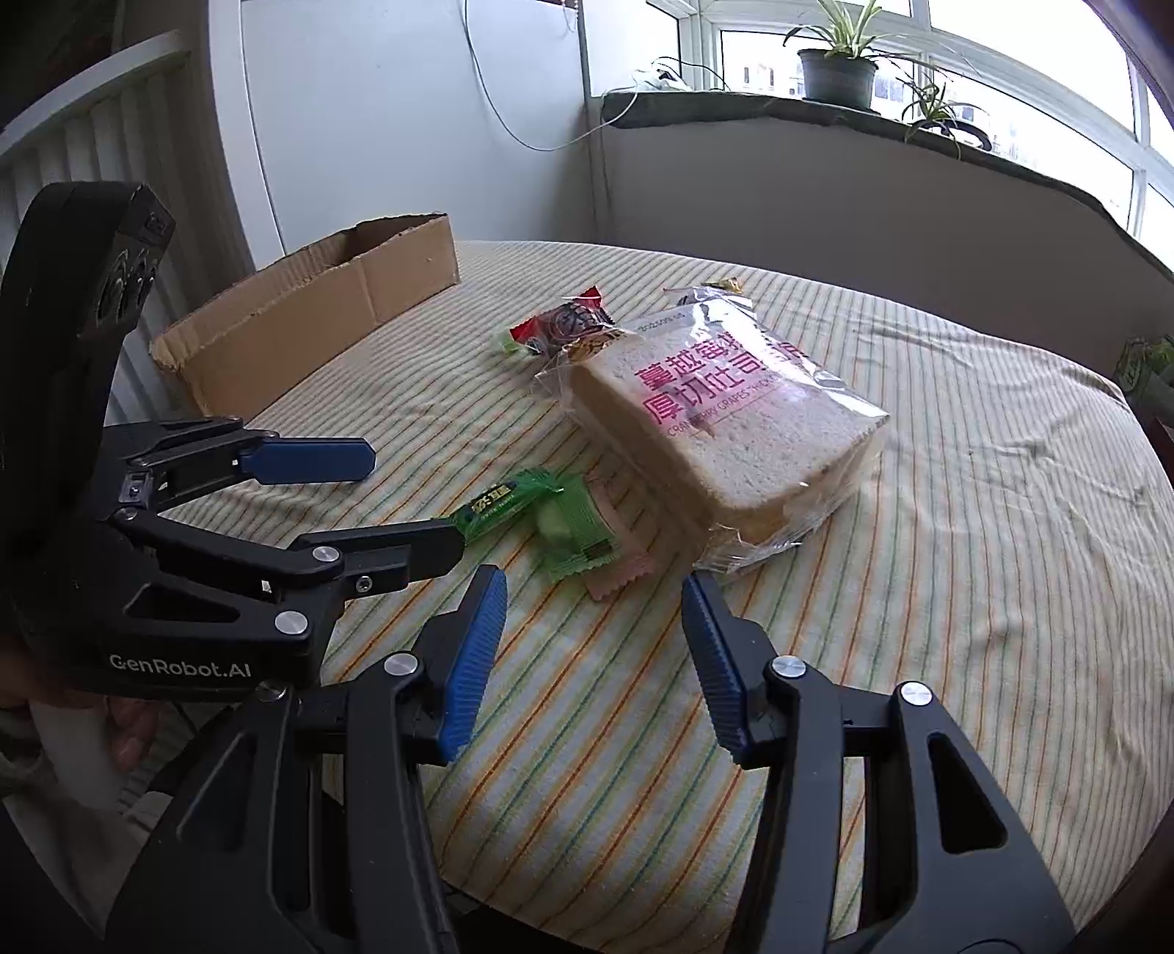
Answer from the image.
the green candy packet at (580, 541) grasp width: 0.8 inches
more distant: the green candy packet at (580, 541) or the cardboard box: the cardboard box
